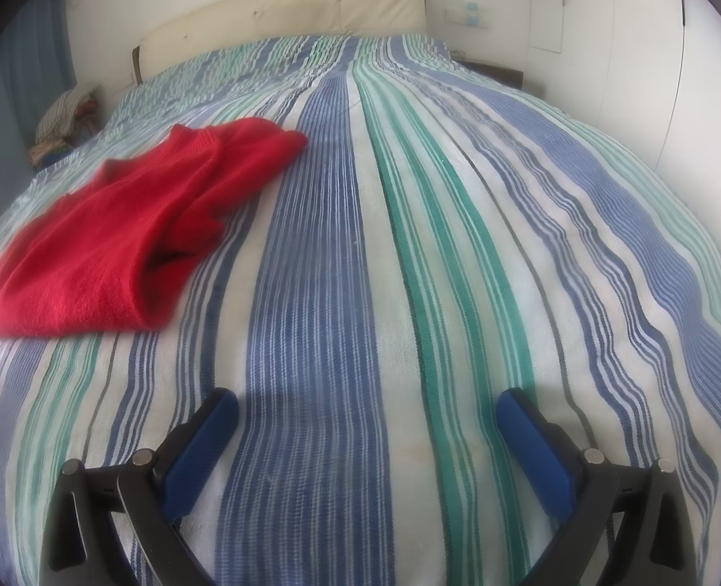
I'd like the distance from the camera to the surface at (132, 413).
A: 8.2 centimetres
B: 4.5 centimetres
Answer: A
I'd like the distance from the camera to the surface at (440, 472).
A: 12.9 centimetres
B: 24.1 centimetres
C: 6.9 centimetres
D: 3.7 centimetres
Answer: C
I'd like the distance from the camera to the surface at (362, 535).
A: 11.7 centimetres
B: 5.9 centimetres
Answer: B
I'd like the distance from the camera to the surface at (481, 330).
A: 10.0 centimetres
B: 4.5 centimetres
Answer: A
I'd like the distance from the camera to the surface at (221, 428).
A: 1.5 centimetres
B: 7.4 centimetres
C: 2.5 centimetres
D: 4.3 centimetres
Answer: B
